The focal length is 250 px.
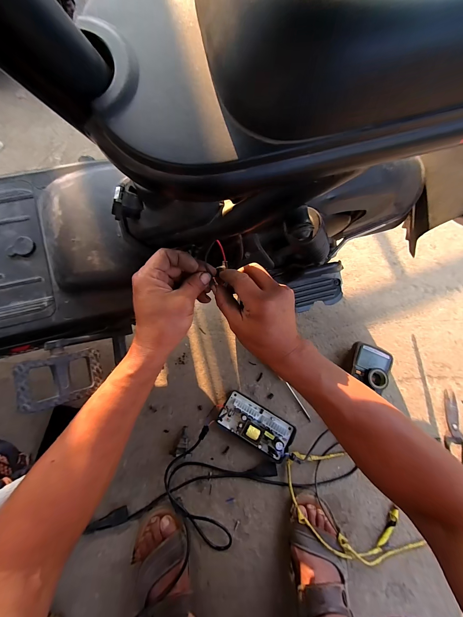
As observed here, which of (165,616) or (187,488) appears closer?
(165,616)

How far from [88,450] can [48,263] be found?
0.835ft

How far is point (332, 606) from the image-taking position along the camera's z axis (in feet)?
1.366

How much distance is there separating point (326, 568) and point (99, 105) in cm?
71.7

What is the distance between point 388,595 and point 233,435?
1.368ft

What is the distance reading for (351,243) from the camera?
711mm

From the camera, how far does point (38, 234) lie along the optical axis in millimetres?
349

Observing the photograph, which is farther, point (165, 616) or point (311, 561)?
point (311, 561)

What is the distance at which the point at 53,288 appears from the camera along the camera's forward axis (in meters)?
0.346

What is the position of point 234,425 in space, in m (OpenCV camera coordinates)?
(0.007, 0.265, 0.555)

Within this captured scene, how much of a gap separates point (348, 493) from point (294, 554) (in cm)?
16.4

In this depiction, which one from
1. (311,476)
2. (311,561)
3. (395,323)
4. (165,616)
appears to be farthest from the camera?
(395,323)

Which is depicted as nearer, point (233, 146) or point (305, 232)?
point (233, 146)

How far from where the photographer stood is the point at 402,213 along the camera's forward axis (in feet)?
1.335

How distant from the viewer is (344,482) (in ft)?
1.780

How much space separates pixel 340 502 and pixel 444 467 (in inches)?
14.56

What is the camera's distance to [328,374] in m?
0.301

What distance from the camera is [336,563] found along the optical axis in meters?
0.457

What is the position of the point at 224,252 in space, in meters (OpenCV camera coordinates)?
(-0.011, -0.082, 0.361)

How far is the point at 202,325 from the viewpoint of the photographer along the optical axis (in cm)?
63.3

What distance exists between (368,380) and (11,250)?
692 millimetres

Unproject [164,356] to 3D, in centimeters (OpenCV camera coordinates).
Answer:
(-7.9, 5.6, 28.8)

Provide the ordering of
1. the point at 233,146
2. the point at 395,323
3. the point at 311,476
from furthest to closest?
1. the point at 395,323
2. the point at 311,476
3. the point at 233,146
